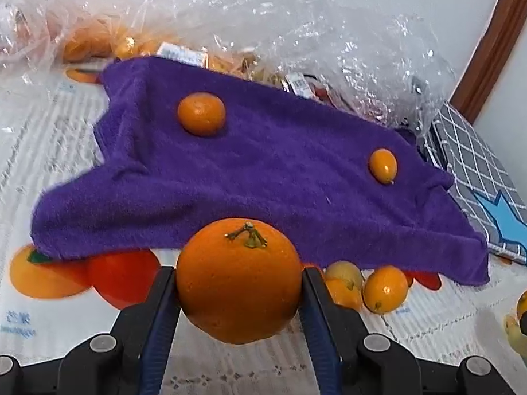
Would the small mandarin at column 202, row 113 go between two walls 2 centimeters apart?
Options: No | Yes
No
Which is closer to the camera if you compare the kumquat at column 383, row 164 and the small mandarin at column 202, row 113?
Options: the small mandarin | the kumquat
the small mandarin
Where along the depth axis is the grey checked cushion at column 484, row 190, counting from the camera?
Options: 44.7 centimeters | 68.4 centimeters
44.7 centimeters
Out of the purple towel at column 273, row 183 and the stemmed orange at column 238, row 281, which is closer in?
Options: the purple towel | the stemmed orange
the stemmed orange
